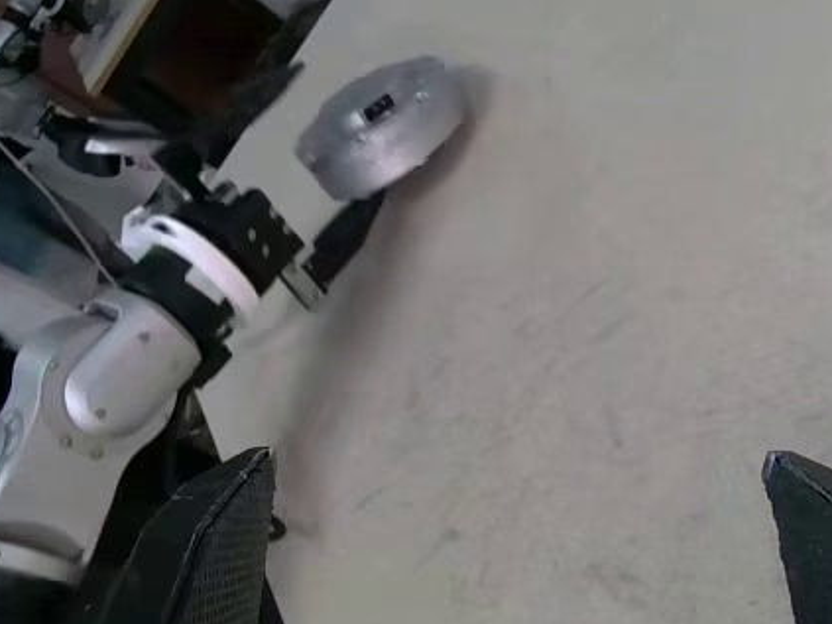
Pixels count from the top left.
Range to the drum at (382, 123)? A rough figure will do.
39 centimeters

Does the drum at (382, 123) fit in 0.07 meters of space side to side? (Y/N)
N

